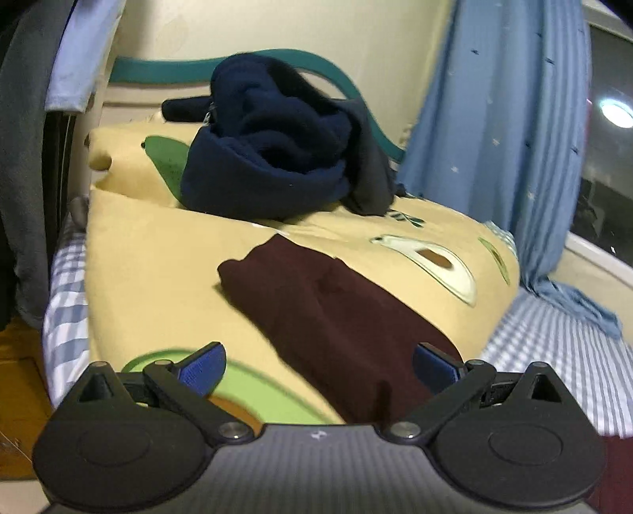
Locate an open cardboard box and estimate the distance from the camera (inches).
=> Not in frame.
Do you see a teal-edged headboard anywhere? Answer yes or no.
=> Yes.
